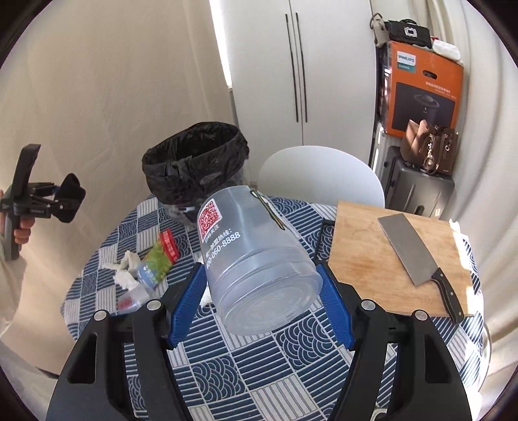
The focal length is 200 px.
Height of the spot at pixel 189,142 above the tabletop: 0.147 m.
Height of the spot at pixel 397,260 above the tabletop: 0.018 m.
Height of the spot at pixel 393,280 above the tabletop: 0.017 m.
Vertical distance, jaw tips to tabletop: 0.210 m.
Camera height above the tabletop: 0.325 m.
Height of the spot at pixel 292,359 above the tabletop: 0.000 m.
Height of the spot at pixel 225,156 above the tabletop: 0.167 m.
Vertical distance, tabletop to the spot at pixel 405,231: 0.022 m.
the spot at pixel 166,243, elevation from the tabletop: 0.046 m.
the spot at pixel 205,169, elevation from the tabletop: 0.161 m.
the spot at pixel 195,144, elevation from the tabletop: 0.135 m.
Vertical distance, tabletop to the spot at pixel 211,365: 0.000 m.
